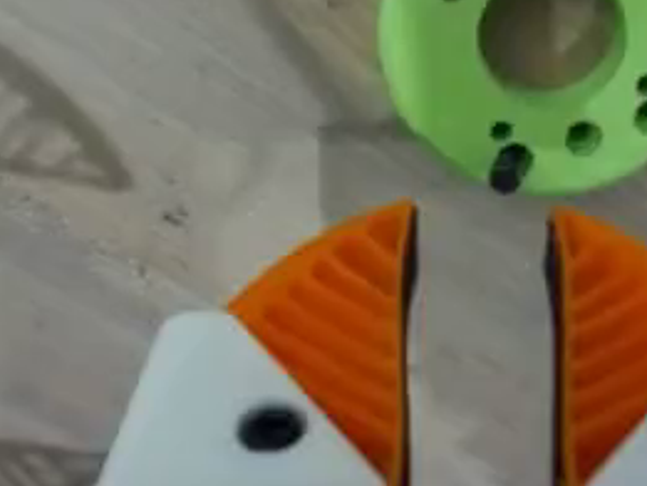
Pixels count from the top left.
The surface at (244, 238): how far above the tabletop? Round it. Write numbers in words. zero centimetres
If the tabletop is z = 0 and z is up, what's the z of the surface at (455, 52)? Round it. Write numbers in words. two centimetres
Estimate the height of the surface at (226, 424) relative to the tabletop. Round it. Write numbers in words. seventeen centimetres
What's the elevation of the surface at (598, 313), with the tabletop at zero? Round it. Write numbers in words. fifteen centimetres
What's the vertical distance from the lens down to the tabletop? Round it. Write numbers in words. twenty-five centimetres
